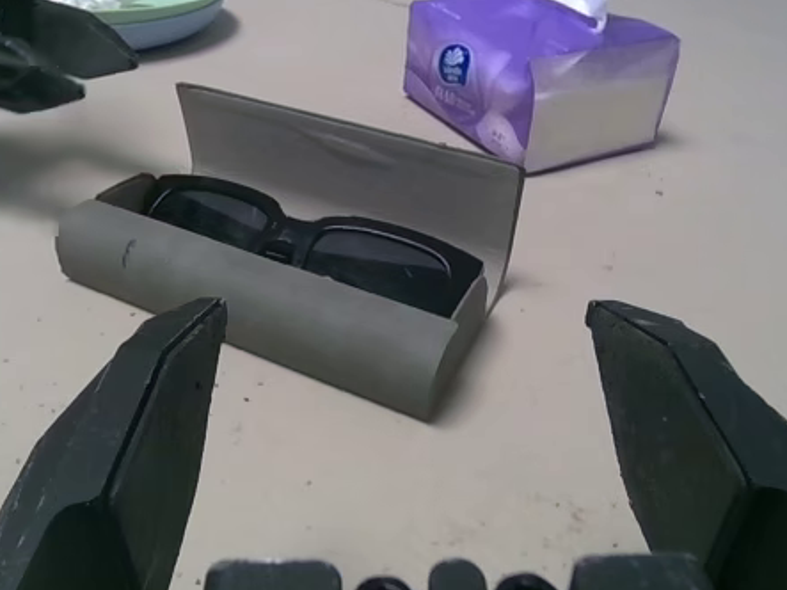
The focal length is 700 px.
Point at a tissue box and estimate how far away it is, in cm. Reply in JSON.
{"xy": [546, 87], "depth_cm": 33.3}
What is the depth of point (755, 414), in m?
0.09
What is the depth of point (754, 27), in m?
0.60
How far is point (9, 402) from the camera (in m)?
0.21
